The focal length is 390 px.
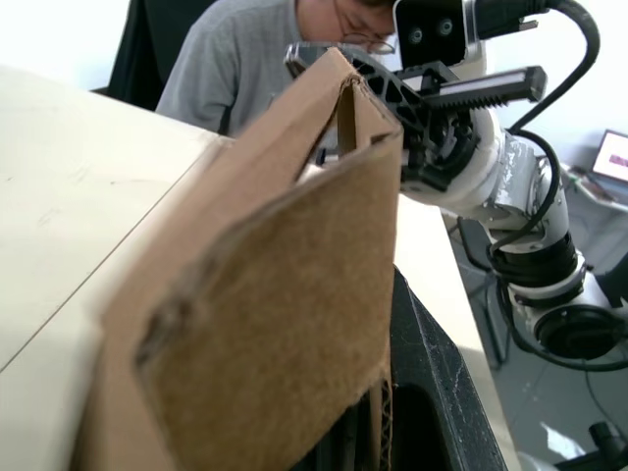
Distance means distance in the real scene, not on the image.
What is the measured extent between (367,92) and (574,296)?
33.0cm

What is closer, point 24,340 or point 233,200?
point 233,200

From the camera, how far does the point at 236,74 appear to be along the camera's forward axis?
2.584 feet

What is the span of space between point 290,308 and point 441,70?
0.17m

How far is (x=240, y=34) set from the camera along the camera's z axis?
2.462ft

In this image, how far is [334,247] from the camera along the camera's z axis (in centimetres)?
6.5

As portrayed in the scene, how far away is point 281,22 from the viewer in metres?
0.74

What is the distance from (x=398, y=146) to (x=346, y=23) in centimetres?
74.9

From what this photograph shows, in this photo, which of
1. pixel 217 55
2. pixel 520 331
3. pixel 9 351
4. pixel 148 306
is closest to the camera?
pixel 148 306

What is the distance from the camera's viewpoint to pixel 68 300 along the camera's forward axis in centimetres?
29.2

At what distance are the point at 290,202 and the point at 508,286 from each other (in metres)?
0.33

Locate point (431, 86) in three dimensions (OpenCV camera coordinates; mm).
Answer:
(56, -71, 183)

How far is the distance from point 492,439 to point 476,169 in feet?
0.56

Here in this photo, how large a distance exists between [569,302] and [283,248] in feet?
1.12

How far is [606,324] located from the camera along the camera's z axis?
31.3cm

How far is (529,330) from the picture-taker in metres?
0.35

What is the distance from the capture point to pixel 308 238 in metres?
0.06

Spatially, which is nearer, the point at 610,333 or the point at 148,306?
the point at 148,306

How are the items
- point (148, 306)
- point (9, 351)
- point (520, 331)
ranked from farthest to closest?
point (520, 331)
point (9, 351)
point (148, 306)

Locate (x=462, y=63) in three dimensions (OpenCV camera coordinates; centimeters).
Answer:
(7.8, -9.1, 20.2)

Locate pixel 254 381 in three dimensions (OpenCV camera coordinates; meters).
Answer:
(-0.009, 0.022, 0.058)

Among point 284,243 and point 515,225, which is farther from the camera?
point 515,225

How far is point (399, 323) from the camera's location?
0.07m
